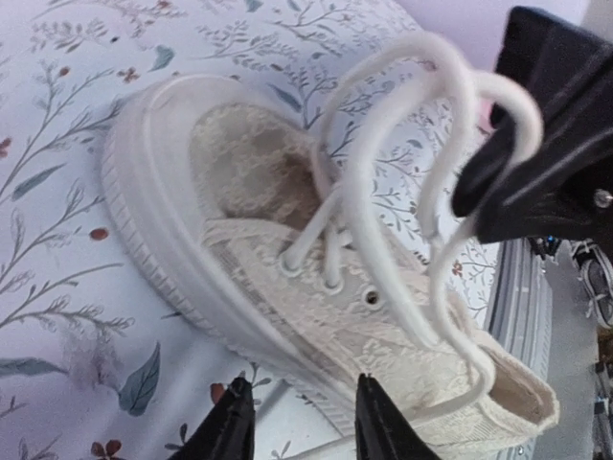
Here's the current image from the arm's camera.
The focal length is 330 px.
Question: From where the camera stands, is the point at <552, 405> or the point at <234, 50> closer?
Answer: point at <552, 405>

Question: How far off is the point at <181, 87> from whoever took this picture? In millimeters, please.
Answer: 107

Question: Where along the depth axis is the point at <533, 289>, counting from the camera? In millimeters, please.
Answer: 354

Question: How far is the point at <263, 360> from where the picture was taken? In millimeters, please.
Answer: 115

